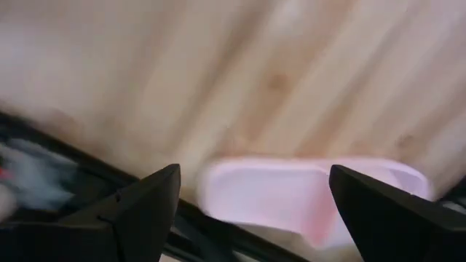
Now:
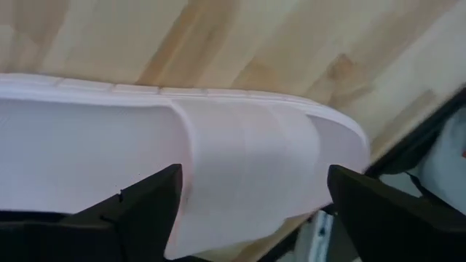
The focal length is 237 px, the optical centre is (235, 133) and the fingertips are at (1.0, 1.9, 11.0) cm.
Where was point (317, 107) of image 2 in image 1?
[394, 164]
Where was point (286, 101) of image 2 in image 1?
[376, 162]
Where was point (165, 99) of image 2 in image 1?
[313, 165]
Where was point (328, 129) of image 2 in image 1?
[402, 177]
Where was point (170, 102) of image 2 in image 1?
[315, 166]
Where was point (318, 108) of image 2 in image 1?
[395, 164]
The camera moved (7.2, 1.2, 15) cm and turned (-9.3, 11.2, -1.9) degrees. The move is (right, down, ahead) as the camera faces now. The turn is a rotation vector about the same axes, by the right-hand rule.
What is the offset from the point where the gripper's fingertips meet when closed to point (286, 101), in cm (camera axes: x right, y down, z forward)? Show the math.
Match in image 1: (376, 162)
Lens distortion: small
With the camera's turn undone = (376, 162) rotated by (9.3, -11.2, 1.9) degrees = (318, 126)
Shift in x = 318 - 286 = 32 px
Pixels from centre = 318 - 235 = 83 px
Depth = (focal length × move right - pixels from centre × move ahead) / shift = (237 × 7.2 - 83 × 15) / 32 = (1706.4 - 1245) / 32 = 461.4 / 32 = 14.4 cm
Right of the camera = (x - centre x) × depth / focal length = (286 - 235) × 14.4 / 237 = 3.1 cm
Down from the camera = (y - centre y) × depth / focal length = (101 - 133) × 14.4 / 237 = -1.9 cm
From the fingertips = (right, down, depth) - fingertips = (3.1, -1.9, 14.4) - (1.0, 1.9, 11.0) = (2.1, -3.8, 3.4) cm
Between the fingers? no
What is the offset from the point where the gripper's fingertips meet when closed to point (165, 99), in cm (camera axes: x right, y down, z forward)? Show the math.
Match in image 1: (313, 165)
Lens distortion: small
With the camera's turn undone = (313, 165) rotated by (9.3, -11.2, 1.9) degrees = (263, 127)
Shift in x = 263 - 165 = 98 px
Pixels from centre = 263 - 235 = 28 px
Depth = (focal length × move right - pixels from centre × move ahead) / shift = (237 × 7.2 - 28 × 15) / 98 = (1706.4 - 420) / 98 = 1286.4 / 98 = 13.1 cm
Right of the camera = (x - centre x) × depth / focal length = (165 - 235) × 13.1 / 237 = -3.9 cm
Down from the camera = (y - centre y) × depth / focal length = (99 - 133) × 13.1 / 237 = -1.9 cm
From the fingertips = (right, down, depth) - fingertips = (-3.9, -1.9, 13.1) - (1.0, 1.9, 11.0) = (-4.9, -3.8, 2.1) cm
Between the fingers? no
